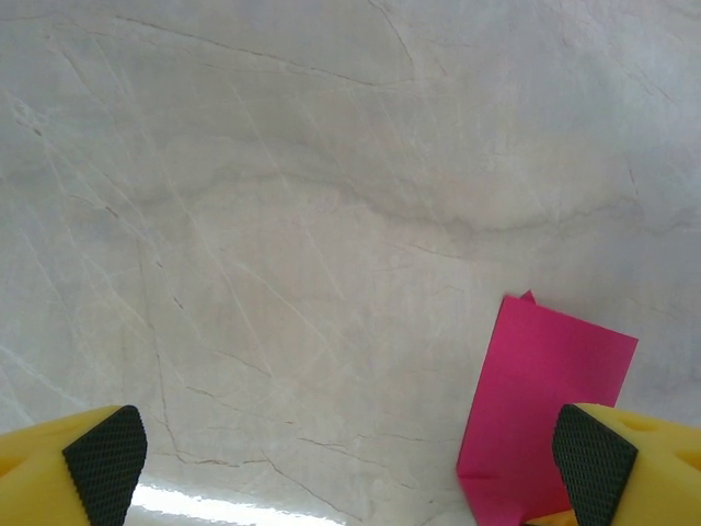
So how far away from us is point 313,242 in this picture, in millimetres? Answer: 179
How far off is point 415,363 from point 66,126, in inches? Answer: 6.7
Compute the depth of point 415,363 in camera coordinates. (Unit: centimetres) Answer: 20.5
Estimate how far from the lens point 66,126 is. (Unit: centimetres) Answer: 14.1
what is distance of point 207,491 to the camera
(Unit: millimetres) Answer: 169
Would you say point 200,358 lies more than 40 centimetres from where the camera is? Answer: no
